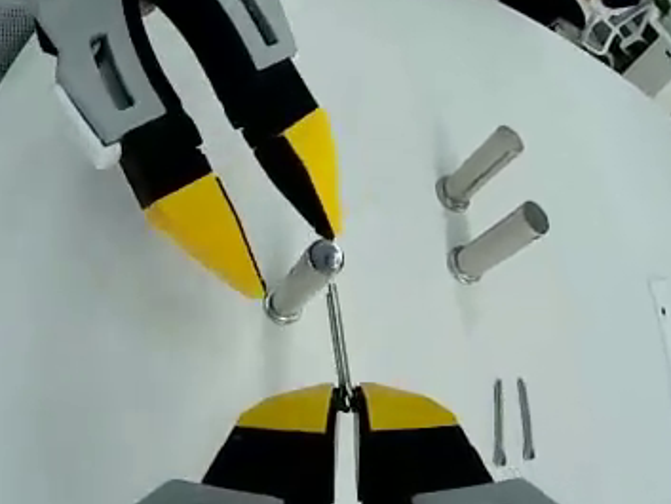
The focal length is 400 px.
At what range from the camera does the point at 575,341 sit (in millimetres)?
249

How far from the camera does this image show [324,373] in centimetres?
18.1

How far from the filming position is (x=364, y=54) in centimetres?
29.4

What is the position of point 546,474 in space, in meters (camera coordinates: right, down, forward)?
(0.129, 0.141, 0.197)

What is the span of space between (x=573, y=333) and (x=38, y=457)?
0.321m

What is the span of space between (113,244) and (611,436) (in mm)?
346

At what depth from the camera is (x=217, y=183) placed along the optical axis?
117mm

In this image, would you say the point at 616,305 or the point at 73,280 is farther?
the point at 616,305

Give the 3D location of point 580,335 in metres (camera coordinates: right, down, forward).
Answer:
(0.179, 0.066, 0.253)

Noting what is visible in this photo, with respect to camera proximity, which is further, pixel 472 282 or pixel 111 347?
pixel 472 282

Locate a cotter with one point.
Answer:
(341, 324)

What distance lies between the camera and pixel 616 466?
218 millimetres

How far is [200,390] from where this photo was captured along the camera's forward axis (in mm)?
159

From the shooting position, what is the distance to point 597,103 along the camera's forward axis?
46.0 cm

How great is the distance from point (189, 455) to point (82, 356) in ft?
0.200

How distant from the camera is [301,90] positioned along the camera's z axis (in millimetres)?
137

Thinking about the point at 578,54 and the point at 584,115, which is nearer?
the point at 584,115

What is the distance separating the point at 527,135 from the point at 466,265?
7.36 inches
